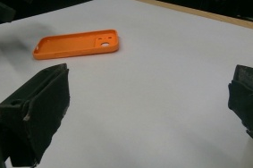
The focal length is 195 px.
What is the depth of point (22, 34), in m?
0.44
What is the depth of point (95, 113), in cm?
22.9
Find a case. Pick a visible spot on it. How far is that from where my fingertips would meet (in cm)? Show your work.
Where the fingertips would meet: at (144, 75), depth ≈ 11.2 cm
Case: at (76, 45), depth ≈ 37.5 cm
Ahead = object depth − fingertip depth = 37.5 − 11.2 = 26.3 cm
Right of the fingertips ≈ -11.1 cm
Down from the fingertips ≈ -4.3 cm
Total distance = √(ahead² + right² + down²) = √(26.3² + (-11.1)² + (-4.3)²) = 28.9 cm
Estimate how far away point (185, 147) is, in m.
0.19
